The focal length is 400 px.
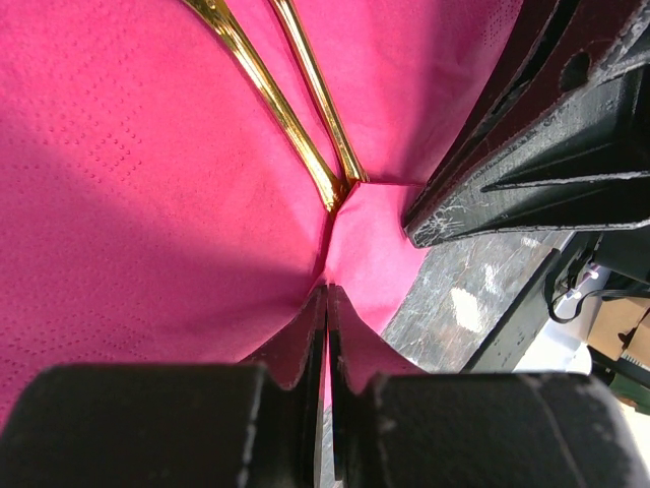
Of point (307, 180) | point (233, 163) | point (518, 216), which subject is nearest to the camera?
point (233, 163)

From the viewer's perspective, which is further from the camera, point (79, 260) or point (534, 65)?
point (534, 65)

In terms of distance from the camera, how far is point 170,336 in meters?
0.114

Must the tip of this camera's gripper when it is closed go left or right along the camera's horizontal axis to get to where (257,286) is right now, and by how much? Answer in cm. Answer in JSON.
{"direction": "left", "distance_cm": 2.2}

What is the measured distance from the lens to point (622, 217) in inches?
5.16

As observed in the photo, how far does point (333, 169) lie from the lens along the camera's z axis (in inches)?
5.16

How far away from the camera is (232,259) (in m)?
0.119

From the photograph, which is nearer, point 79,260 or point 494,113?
point 79,260

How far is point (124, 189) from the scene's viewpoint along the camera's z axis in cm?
9.1

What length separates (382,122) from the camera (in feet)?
0.444

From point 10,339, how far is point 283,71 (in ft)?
0.295

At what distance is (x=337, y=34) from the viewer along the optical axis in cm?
10.9

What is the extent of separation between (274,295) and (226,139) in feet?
0.187

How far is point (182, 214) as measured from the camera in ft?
0.336

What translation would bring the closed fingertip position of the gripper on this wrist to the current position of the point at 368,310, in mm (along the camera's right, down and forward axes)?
(18, 10, 27)

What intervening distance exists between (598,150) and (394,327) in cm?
12.3

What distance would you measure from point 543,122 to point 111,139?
0.108 metres

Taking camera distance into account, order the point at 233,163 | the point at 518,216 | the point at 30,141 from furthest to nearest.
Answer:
the point at 518,216
the point at 233,163
the point at 30,141

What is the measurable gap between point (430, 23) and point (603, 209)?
87mm

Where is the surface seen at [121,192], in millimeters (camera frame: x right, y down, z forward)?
(-48, -12, 91)

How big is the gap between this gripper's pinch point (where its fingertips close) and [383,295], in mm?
40

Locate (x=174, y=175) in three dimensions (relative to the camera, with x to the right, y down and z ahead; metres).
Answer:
(-0.038, -0.017, 0.097)

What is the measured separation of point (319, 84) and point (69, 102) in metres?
0.060

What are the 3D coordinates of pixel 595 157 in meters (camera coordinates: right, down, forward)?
(0.083, -0.028, 0.123)

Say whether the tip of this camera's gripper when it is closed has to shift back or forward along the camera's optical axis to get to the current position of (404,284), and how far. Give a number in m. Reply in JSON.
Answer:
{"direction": "forward", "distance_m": 0.040}

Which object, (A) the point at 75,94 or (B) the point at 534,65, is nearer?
(A) the point at 75,94

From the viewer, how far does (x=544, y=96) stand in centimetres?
10.6
